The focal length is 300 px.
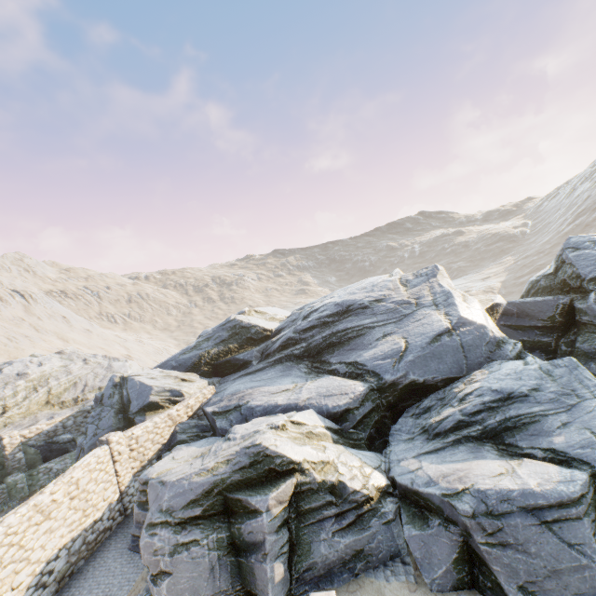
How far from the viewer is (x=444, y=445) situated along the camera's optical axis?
9000 mm

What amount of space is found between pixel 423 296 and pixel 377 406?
6.91 m

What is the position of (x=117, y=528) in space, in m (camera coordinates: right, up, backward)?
(-6.91, -8.83, -11.42)

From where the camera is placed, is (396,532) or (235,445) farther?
(235,445)

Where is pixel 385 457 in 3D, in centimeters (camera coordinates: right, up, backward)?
(301, -551, -1029)

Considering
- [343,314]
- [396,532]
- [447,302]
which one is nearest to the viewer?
[396,532]

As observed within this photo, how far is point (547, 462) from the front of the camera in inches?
282

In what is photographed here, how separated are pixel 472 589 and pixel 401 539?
1733 millimetres

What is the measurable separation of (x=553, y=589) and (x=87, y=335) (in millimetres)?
87343

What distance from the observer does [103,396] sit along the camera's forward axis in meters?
17.4

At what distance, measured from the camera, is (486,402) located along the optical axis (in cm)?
928

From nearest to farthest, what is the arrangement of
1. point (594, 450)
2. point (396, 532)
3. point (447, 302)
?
point (594, 450), point (396, 532), point (447, 302)

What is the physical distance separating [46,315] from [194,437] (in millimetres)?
78176

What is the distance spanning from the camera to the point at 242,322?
73.4 feet

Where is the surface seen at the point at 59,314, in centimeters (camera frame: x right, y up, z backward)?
(-5947, -406, -7419)

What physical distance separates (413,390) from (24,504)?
43.8 feet

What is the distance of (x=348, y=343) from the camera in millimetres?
15750

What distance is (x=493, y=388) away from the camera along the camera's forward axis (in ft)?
31.6

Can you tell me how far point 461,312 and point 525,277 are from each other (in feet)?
235

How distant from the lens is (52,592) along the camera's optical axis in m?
8.95

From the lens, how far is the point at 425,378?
11469 mm

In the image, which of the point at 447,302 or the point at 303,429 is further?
the point at 447,302

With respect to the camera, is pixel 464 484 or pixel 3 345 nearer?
pixel 464 484
